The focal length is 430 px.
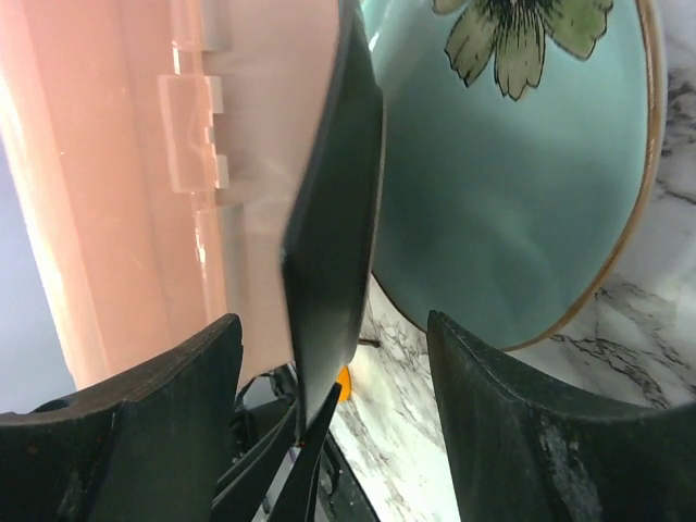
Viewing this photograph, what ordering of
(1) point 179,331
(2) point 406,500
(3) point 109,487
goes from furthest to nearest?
(2) point 406,500, (1) point 179,331, (3) point 109,487

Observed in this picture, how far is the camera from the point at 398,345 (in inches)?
12.59

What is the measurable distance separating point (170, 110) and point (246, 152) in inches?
2.02

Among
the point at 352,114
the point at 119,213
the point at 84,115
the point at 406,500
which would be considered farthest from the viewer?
the point at 406,500

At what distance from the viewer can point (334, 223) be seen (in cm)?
12.0

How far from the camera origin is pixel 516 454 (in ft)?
0.218

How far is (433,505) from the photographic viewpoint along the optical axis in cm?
31.7

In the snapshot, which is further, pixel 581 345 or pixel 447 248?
pixel 447 248

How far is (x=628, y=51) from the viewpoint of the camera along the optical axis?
0.418 ft

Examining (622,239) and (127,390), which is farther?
(622,239)

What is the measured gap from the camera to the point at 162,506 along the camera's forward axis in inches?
3.26

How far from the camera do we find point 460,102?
203 mm

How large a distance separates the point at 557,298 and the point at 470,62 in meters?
0.113

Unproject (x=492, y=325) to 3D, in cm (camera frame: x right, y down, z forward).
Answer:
(6.1, 2.7, 18.5)

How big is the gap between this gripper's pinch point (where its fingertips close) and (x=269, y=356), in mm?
232

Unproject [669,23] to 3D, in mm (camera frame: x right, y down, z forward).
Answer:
(105, -79, 139)

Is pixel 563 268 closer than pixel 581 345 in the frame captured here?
Yes

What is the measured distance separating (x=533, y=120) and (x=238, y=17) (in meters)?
0.188

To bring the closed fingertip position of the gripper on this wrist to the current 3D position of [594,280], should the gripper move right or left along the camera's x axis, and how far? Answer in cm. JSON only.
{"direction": "right", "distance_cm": 8.9}

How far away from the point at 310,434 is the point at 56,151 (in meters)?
0.224

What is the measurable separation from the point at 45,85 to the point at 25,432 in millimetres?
259

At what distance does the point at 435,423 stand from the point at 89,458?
268mm

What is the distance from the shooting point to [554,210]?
16.3cm

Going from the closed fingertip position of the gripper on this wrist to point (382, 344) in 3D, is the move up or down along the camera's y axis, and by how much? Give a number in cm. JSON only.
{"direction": "down", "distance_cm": 4.5}

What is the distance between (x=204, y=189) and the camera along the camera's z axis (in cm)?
27.7

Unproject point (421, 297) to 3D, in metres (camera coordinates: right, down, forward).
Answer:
(0.038, 0.018, 0.232)

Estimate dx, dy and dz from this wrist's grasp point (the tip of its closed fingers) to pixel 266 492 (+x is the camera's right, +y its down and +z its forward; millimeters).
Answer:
(-26, 68, 14)
